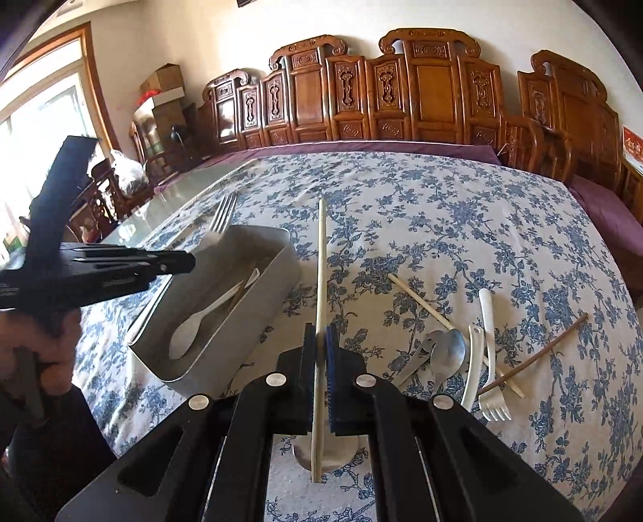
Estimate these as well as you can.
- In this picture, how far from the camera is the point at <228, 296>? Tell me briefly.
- 0.278 m.
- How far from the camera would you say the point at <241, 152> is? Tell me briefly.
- Roughly 1.474 m.
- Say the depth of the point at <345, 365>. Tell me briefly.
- It's about 0.089 m away.
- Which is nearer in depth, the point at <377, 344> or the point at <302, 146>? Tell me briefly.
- The point at <377, 344> is nearer the lens.
